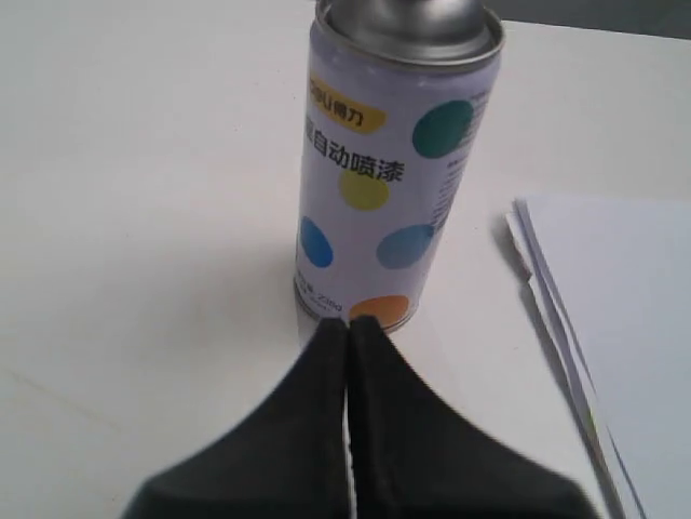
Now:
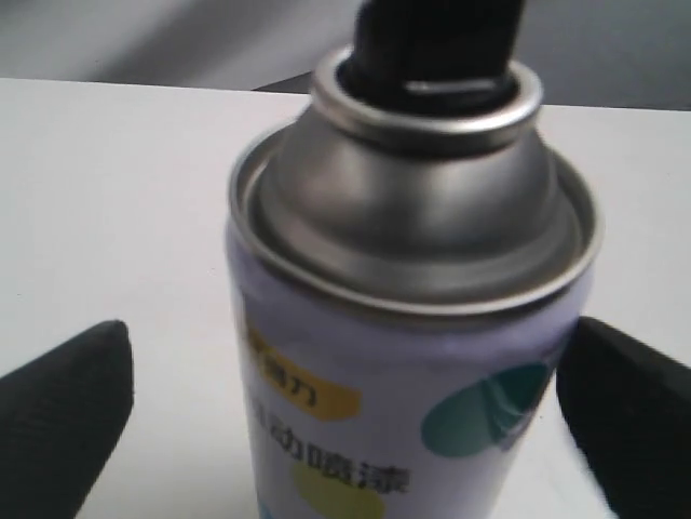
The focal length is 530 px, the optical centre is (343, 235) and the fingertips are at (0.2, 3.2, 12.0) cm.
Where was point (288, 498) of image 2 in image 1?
[333, 204]
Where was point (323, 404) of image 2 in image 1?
[365, 123]
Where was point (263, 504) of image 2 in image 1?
[307, 219]
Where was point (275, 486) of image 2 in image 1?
[325, 198]
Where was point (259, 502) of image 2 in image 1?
[302, 222]
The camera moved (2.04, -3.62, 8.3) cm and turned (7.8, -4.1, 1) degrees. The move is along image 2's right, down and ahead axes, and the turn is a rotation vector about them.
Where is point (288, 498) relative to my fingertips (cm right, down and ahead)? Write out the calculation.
In image 1: (333, 204)
Lens distortion: small
Corrected for the turn = (333, 204) rotated by (-7.8, 4.1, -1) degrees = (371, 276)
Disparity in y = 276 - 498 = -222 px
Pixels from centre = 276 - 235 = 41 px
Depth = (focal length * move down - pixels from centre * move ahead) / disparity = (530 * (-3.62) - 41 * 8.3) / (-222) = (-1918.6 - 340.3) / (-222) = -2258.9 / (-222) = 10.2 cm
Right of the camera = (x - centre x) * depth / focal length = (288 - 343) * 10.2 / 530 = -1.1 cm
Down from the camera = (y - centre y) * depth / focal length = (498 - 235) * 10.2 / 530 = 5.1 cm
From the fingertips = (right, down, depth) - fingertips = (-1.1, 5.1, 10.2) - (0.2, 3.2, 12.0) = (-1.3, 1.9, -1.8) cm
Between the fingers? maybe
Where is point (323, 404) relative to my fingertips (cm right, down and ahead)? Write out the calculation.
In image 1: (365, 123)
Lens distortion: small
Corrected for the turn = (365, 123) rotated by (-7.8, 4.1, -1) degrees = (401, 196)
Disparity in y = 196 - 404 = -208 px
Pixels from centre = 196 - 235 = -39 px
Depth = (focal length * move down - pixels from centre * move ahead) / disparity = (530 * (-3.62) - (-39) * 8.3) / (-208) = (-1918.6 - (-323.7)) / (-208) = -1594.9 / (-208) = 7.7 cm
Right of the camera = (x - centre x) * depth / focal length = (323 - 343) * 7.7 / 530 = -0.3 cm
Down from the camera = (y - centre y) * depth / focal length = (404 - 235) * 7.7 / 530 = 2.5 cm
From the fingertips = (right, down, depth) - fingertips = (-0.3, 2.5, 7.7) - (0.2, 3.2, 12.0) = (-0.5, -0.7, -4.3) cm
Between the fingers? no
